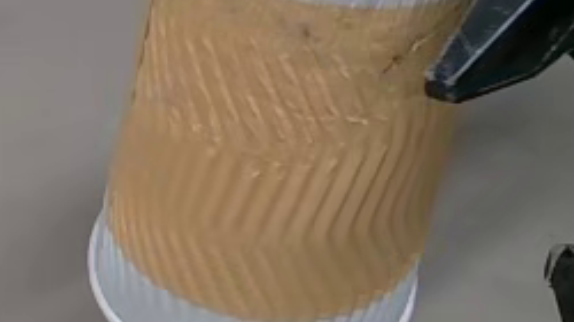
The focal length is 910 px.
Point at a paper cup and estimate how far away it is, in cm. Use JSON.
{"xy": [262, 228], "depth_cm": 15.1}
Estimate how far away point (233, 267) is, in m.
0.157
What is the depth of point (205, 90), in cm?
13.9
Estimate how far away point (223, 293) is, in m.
0.161
